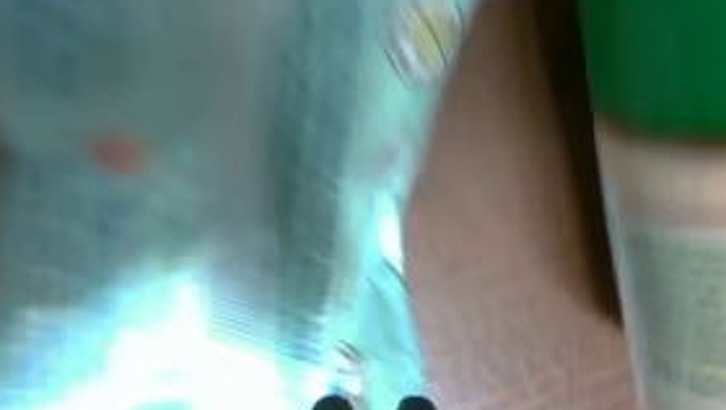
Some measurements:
I want to know how far the pale green pouch seen at [206, 120] is from the camera. Answer in centimeters. 13.3 centimeters
Compute the depth of the spot at [641, 3] in camera coordinates. Answer in centimeters. 10.6 centimeters
How much distance separates the camera from the spot at [330, 284]? Answer in centimeters. 14.3 centimeters
How far is the spot at [99, 19] from me, looking through this camera? Answer in centimeters. 12.6 centimeters
I want the one farther from the camera, the spot at [706, 37] or the spot at [60, 118]. the spot at [60, 118]
Report the depth value at the spot at [361, 29]. Answer in centimeters. 13.1 centimeters
How far is the spot at [361, 29] located from the pale green pouch seen at [206, 120]? Answer in centimeters. 2.8 centimeters
Give me the range from the camera to the spot at [340, 263]. Answer in centimeters. 14.3 centimeters
